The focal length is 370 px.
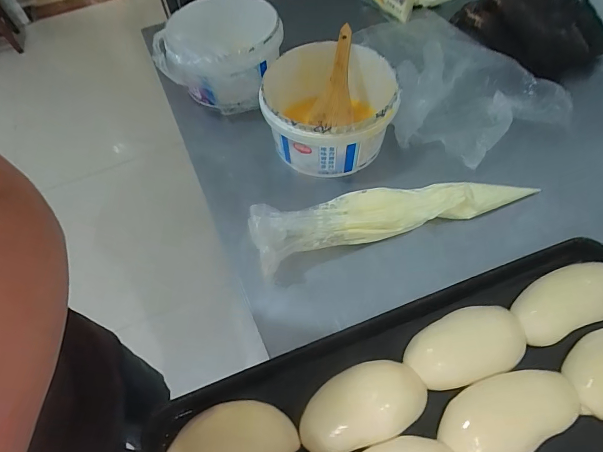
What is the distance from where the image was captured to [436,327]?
16.85 inches

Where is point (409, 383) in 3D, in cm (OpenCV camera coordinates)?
(11.7, 17.1, 40.6)

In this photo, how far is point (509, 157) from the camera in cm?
56.6

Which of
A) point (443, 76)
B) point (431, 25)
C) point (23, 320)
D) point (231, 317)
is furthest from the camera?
point (231, 317)

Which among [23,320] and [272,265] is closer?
[23,320]

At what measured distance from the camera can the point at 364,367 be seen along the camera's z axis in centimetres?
41.5

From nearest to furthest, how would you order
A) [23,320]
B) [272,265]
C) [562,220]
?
[23,320] < [272,265] < [562,220]

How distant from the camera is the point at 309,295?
50.5cm

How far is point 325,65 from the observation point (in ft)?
2.053

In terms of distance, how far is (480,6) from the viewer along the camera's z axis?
2.511 feet

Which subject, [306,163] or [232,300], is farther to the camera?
[232,300]

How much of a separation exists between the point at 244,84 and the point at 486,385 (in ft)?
1.811

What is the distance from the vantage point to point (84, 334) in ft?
1.933

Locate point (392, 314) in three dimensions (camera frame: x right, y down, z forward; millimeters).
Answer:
(109, 106, 449)

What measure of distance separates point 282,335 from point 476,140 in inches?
16.36

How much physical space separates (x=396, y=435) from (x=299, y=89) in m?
0.571

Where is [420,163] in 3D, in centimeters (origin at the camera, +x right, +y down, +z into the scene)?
(18.6, -9.9, 58.7)

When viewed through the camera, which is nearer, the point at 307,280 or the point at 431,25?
the point at 307,280

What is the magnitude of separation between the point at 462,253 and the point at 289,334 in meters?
0.268

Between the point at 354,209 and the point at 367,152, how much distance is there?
0.355 feet

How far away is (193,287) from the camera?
1.391 m

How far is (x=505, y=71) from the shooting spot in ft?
2.210

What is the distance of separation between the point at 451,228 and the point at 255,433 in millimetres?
372
